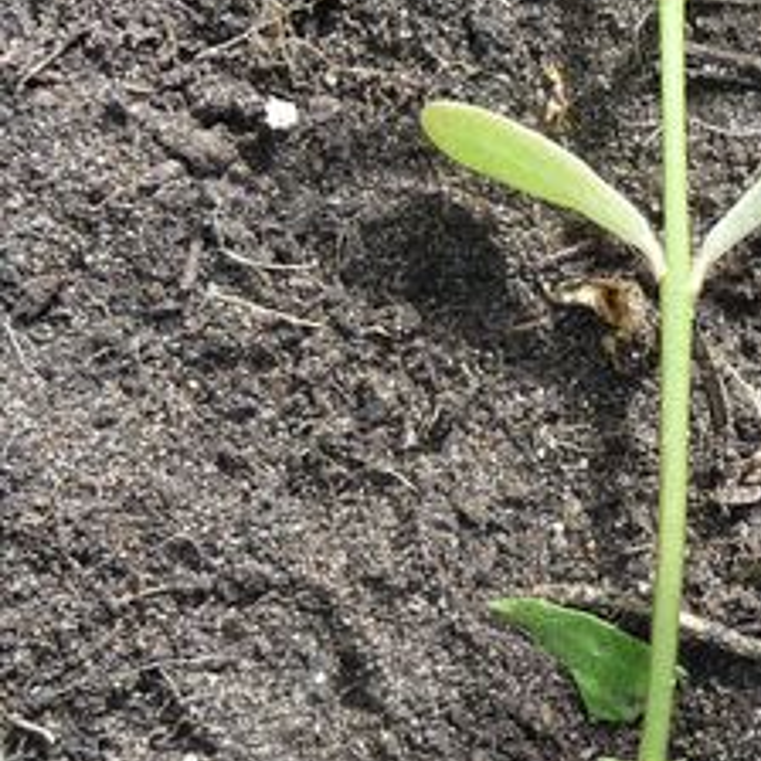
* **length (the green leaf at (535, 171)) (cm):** 2.6
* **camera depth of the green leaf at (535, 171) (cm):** 31.4
